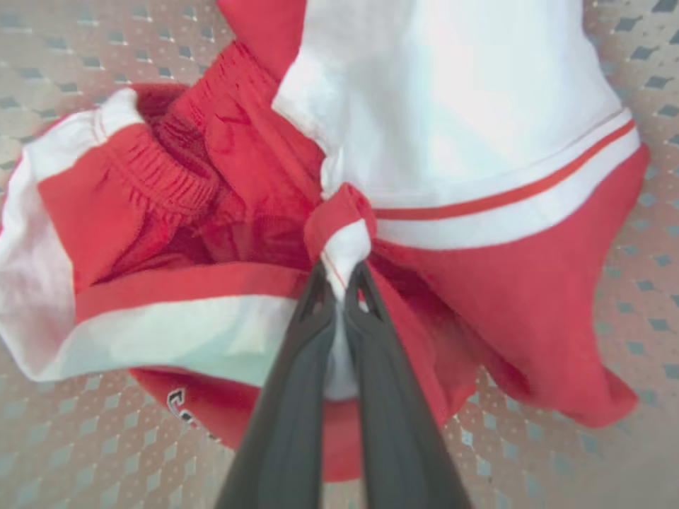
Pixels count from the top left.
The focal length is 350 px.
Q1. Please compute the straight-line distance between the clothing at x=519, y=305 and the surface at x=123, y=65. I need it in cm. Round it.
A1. 16 cm

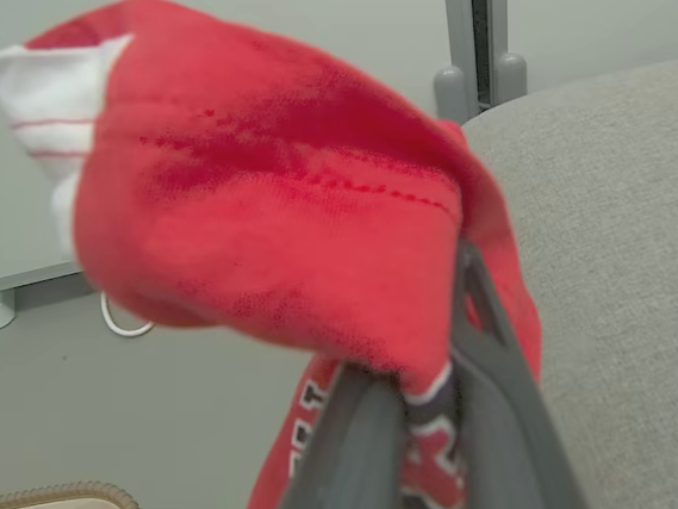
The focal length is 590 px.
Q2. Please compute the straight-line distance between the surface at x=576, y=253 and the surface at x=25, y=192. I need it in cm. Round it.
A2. 70 cm

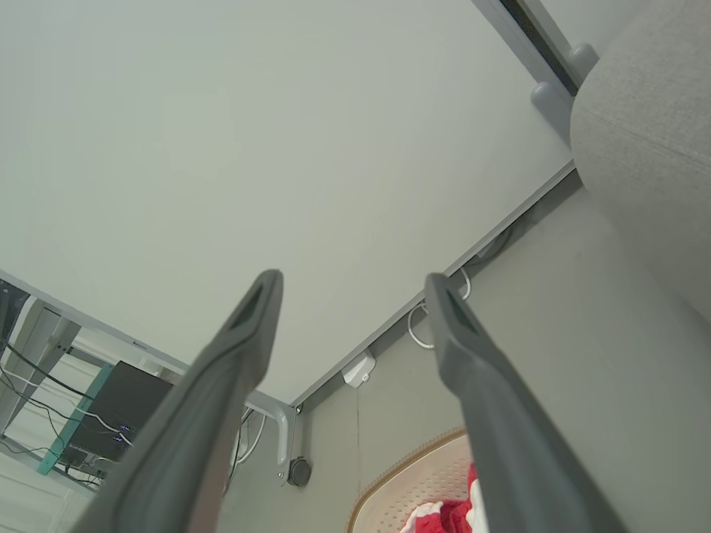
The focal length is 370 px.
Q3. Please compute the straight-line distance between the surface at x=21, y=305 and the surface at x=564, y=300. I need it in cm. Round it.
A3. 117 cm

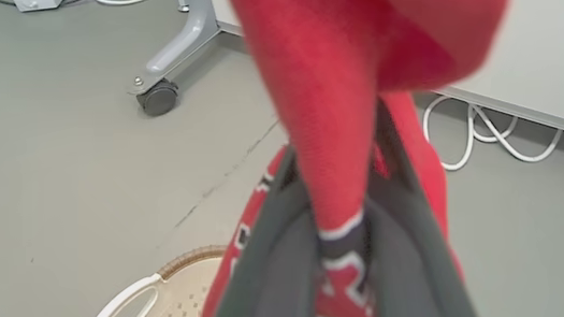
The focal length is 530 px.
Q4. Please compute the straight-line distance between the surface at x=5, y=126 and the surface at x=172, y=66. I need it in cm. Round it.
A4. 30 cm

